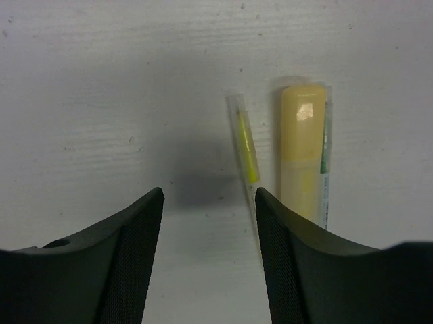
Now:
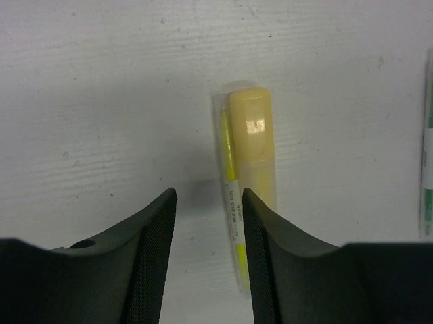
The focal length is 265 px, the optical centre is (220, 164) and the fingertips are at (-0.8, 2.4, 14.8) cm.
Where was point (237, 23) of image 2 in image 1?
[319, 12]
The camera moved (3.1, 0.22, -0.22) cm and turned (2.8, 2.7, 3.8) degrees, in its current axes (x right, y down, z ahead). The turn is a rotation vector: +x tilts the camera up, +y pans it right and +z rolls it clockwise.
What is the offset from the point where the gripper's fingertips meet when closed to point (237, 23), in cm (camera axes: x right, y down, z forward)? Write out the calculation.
Match in image 1: (319, 12)
Lens distortion: small
With the camera's turn undone = (319, 12) rotated by (-2.8, -2.7, -3.8) degrees = (293, 25)
Disparity in x = 293 - 237 = 56 px
Pixels from centre = 293 - 220 = 73 px
Depth = (focal length · move right - pixels from centre · move ahead) / disparity = (265 · 3.1 - 73 · (-0.22)) / 56 = (821.5 - (-16.06)) / 56 = 837.56 / 56 = 15.0 cm
Right of the camera = (x - centre x) · depth / focal length = (237 - 220) · 15.0 / 265 = 1.0 cm
Down from the camera = (y - centre y) · depth / focal length = (23 - 164) · 15.0 / 265 = -8.0 cm
From the fingertips = (right, down, depth) - fingertips = (1.0, -8.0, 15.0) - (-0.8, 2.4, 14.8) = (1.8, -10.4, 0.2) cm
Between the fingers? no
